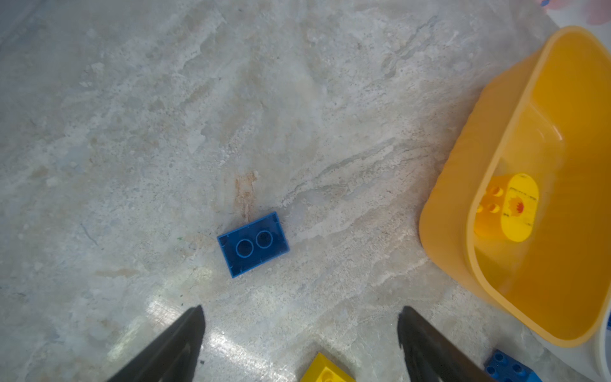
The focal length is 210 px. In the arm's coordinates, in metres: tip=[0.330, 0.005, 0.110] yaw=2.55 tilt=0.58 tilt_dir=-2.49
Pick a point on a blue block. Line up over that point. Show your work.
Blue block: pixel (255, 243)
Going straight down, the gripper lands at: (274, 266)
Offset right in the picture ≈ -0.017 m
Offset up in the picture ≈ 0.022 m
Picture right, in the arm's axes = (cos(yaw), sin(yaw)) = (cos(2.55), sin(2.55)) = (-0.830, 0.558)
Picture up, in the arm's axes = (-sin(yaw), cos(yaw)) = (-0.558, -0.830)
Move = offset right * picture right + offset up * picture up = -0.017 * (-0.830, 0.558) + 0.022 * (-0.558, -0.830) = (0.002, -0.028) m
New position = tip + move = (0.330, 0.005) + (0.002, -0.028) = (0.332, -0.023) m
Length of the move = sqrt(0.002^2 + (-0.028)^2) = 0.028 m
Lined up before moving (within 0.02 m)? 0.028 >= 0.02, so no
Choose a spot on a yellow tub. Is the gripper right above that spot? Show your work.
Yellow tub: pixel (537, 129)
Going straight down, the gripper lands at: (274, 266)
Offset right in the picture ≈ 0.313 m
Offset up in the picture ≈ 0.140 m
Picture right, in the arm's axes = (cos(yaw), sin(yaw)) = (cos(2.55), sin(2.55)) = (-0.830, 0.558)
Picture up, in the arm's axes = (-sin(yaw), cos(yaw)) = (-0.558, -0.830)
Move = offset right * picture right + offset up * picture up = 0.313 * (-0.830, 0.558) + 0.140 * (-0.558, -0.830) = (-0.338, 0.058) m
New position = tip + move = (0.330, 0.005) + (-0.338, 0.058) = (-0.008, 0.063) m
Length of the move = sqrt((-0.338)^2 + 0.058^2) = 0.343 m
Lined up (within 0.02 m)? 0.343 >= 0.02, so no
